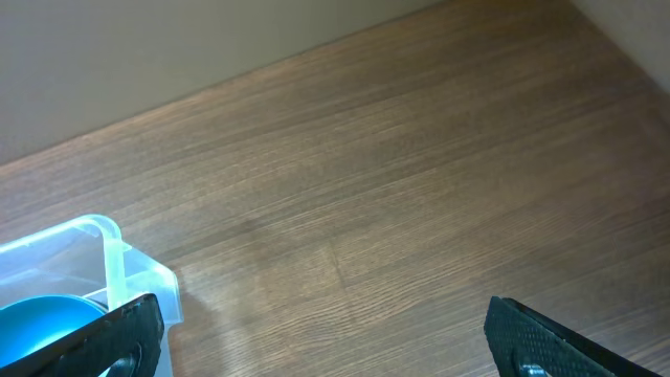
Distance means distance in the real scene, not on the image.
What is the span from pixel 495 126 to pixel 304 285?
0.31 meters

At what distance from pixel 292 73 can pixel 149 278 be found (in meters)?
0.33

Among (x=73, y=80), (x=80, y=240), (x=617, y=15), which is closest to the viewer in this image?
(x=80, y=240)

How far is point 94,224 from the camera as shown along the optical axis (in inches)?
10.96

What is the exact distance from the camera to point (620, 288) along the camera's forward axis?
0.35 meters

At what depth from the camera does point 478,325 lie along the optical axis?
348mm

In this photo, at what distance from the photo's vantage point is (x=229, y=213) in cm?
42.0

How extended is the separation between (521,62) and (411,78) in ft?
0.52

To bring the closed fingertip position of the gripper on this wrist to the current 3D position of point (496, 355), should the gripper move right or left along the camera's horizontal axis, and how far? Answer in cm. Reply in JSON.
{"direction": "right", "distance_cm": 4.5}

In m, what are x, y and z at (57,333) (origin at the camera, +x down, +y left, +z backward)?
(0.148, 0.278, -0.341)

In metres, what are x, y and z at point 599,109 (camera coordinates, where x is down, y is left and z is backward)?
(-0.101, -0.348, -0.438)

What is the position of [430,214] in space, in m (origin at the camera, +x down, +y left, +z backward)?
(0.032, -0.116, -0.399)

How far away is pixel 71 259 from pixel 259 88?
0.31 metres

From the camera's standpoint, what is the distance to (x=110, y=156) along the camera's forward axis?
0.47 metres

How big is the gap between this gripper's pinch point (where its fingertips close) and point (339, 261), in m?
0.29

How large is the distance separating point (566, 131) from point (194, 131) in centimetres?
49.4

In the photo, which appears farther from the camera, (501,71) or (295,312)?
(501,71)

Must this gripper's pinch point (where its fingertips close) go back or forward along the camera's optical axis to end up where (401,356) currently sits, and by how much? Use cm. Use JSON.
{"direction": "forward", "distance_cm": 24.7}

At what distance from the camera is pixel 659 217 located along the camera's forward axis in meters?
0.38

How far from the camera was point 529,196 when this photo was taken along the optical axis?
39.9cm

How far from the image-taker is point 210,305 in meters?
0.38

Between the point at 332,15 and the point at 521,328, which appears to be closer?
the point at 521,328

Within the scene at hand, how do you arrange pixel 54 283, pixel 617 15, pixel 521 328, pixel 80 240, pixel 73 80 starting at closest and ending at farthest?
pixel 521 328, pixel 80 240, pixel 54 283, pixel 73 80, pixel 617 15

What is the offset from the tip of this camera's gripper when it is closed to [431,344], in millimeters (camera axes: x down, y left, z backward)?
(125, -102, -250)

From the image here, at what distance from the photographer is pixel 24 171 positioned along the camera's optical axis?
1.538ft

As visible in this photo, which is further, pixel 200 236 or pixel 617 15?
pixel 617 15

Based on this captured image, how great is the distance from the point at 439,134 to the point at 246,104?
0.885 ft
